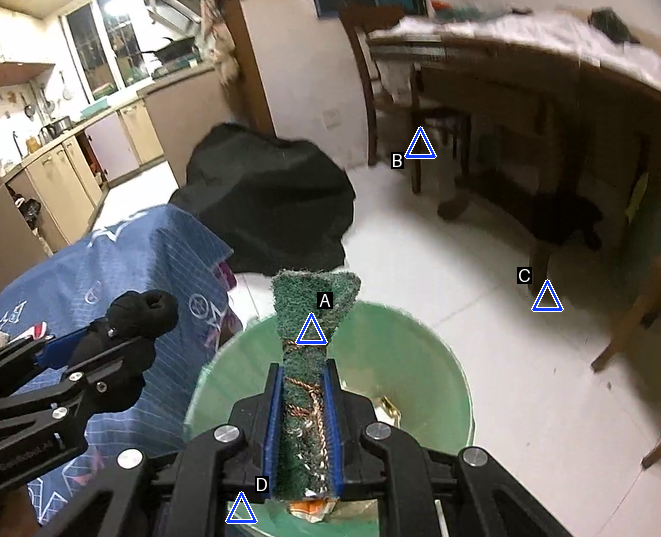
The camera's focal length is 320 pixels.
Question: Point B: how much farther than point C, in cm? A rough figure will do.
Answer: roughly 45 centimetres

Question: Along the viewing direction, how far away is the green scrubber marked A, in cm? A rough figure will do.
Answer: roughly 12 centimetres

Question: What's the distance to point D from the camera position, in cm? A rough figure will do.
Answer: roughly 18 centimetres

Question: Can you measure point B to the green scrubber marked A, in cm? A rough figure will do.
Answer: roughly 139 centimetres

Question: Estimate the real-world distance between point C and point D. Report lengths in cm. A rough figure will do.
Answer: roughly 104 centimetres

